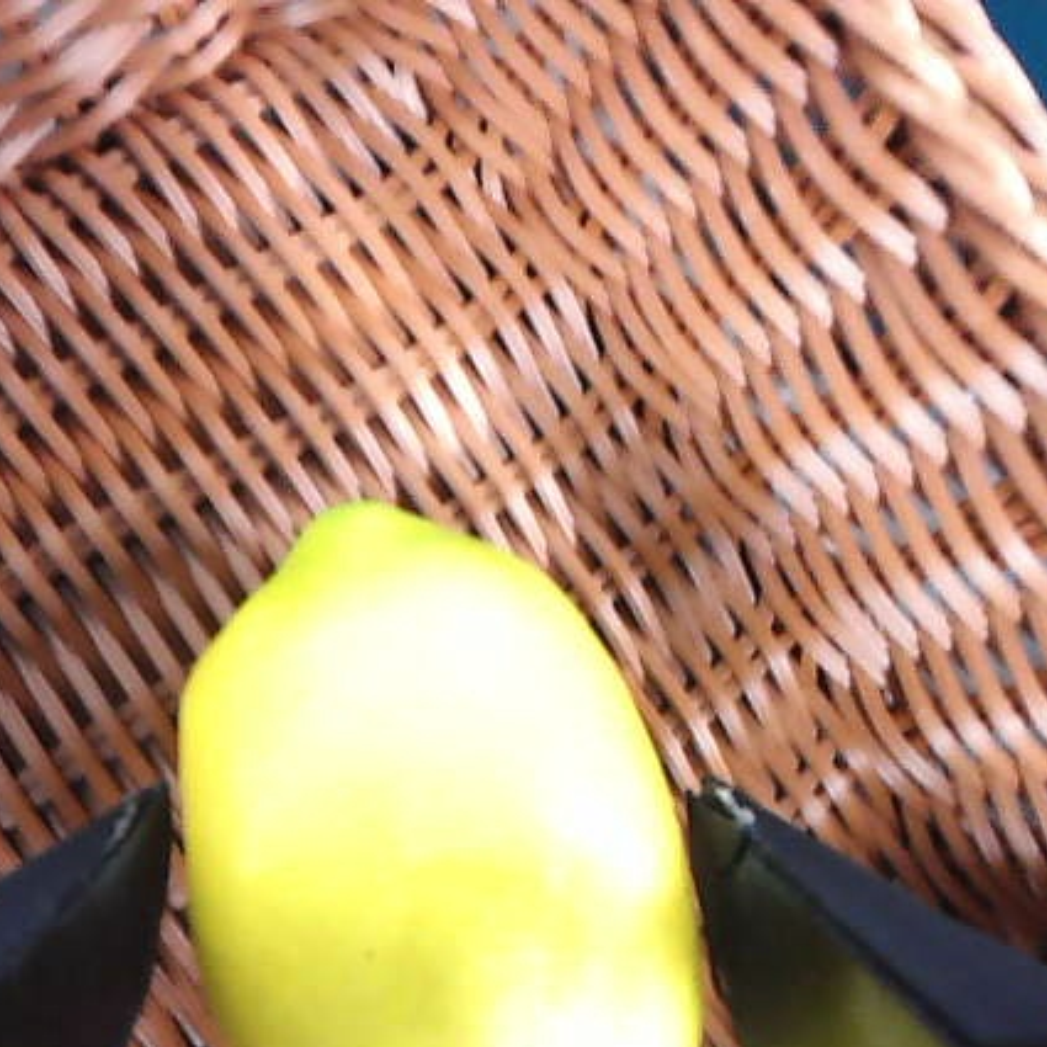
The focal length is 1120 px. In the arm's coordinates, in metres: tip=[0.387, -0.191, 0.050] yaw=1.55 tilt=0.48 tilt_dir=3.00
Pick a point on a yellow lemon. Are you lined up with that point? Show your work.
Yellow lemon: at (432, 964)
Where the gripper would land: (434, 818)
Error right in the image ~ -0.001 m
Error up in the image ~ -0.012 m
Image right, in the arm's axes = (cos(yaw), sin(yaw)) = (cos(1.55), sin(1.55)) = (0.021, 1.000)
Image up, in the arm's axes = (-sin(yaw), cos(yaw)) = (-1.000, 0.021)
Move = error right * image right + error up * image up = -0.001 * (0.021, 1.000) + (-0.012) * (-1.000, 0.021) = (0.012, -0.001) m
New position = tip + move = (0.387, -0.191) + (0.012, -0.001) = (0.399, -0.192) m
Length of the move = sqrt(0.012**2 + (-0.001)**2) = 0.012 m
Lined up (within 0.02 m)? 0.012 < 0.02, so yes
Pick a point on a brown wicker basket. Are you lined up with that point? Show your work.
Brown wicker basket: at (737, 370)
Where the gripper would land: (434, 818)
Error right in the image ~ 0.043 m
Error up in the image ~ 0.058 m
Image right, in the arm's axes = (cos(yaw), sin(yaw)) = (cos(1.55), sin(1.55)) = (0.021, 1.000)
Image up, in the arm's axes = (-sin(yaw), cos(yaw)) = (-1.000, 0.021)
Move = error right * image right + error up * image up = 0.043 * (0.021, 1.000) + 0.058 * (-1.000, 0.021) = (-0.057, 0.044) m
New position = tip + move = (0.387, -0.191) + (-0.057, 0.044) = (0.330, -0.147) m
Length of the move = sqrt((-0.057)**2 + 0.044**2) = 0.072 m
Lined up (within 0.02 m)? 0.072 >= 0.02, so no
